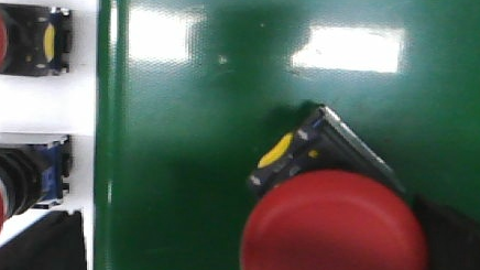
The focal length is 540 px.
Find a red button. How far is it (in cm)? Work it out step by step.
Position in the image: (335, 248)
Edges: (241, 258), (426, 258)
Size in pixels = 426 - 241 = 185 px
Actual size ≈ 3.7 cm
Depth = focal length · actual size / size in pixels = 540 · 3.7 / 185 = 10.8 cm
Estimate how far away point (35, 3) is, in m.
0.25
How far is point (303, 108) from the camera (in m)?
0.18
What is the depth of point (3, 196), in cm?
19.6
